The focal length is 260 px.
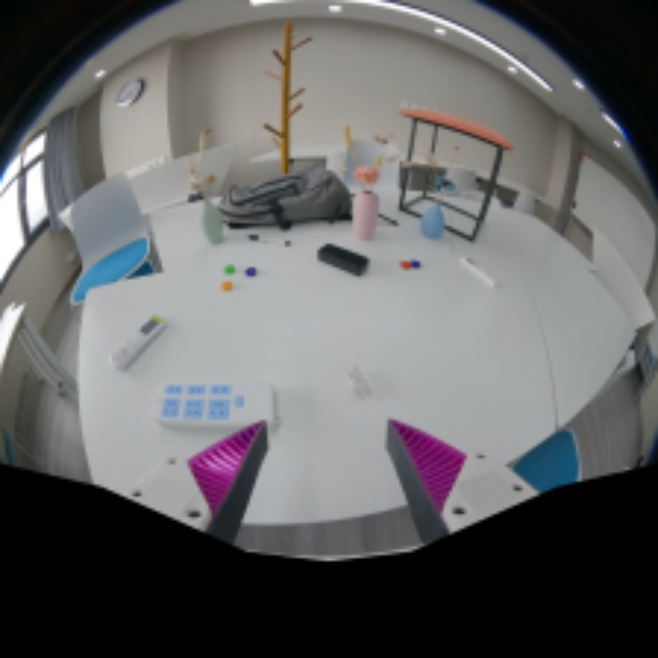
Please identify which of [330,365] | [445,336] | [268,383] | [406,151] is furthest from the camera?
[406,151]

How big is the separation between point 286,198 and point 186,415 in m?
0.724

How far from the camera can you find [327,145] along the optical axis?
2.236 m

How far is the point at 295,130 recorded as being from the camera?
6.930 ft

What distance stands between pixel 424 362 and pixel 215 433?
15.74 inches

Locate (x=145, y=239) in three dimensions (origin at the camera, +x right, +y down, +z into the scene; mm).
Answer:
(-866, -417, 921)

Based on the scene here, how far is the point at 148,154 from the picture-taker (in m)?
1.599

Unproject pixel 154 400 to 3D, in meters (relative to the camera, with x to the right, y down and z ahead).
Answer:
(-0.303, 0.126, 0.354)

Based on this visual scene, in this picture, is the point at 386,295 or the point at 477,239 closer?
the point at 386,295

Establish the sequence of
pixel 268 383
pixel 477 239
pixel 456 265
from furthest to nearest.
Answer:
pixel 477 239
pixel 456 265
pixel 268 383

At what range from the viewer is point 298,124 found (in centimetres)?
206.3

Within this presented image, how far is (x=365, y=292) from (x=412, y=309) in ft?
0.394

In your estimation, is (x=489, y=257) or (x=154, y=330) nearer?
(x=154, y=330)

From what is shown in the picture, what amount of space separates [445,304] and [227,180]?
110.88 inches

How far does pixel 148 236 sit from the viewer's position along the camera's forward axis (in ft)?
3.145

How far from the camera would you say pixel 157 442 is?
334mm

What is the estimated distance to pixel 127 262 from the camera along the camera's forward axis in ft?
2.601

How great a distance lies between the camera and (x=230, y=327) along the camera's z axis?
0.516m

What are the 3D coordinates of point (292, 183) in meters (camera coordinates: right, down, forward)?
(-0.127, -0.496, 0.779)

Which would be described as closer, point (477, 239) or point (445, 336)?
point (445, 336)

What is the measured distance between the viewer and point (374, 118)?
80.74 inches

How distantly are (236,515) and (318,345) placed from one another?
419 mm

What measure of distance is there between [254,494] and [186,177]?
1.804 m
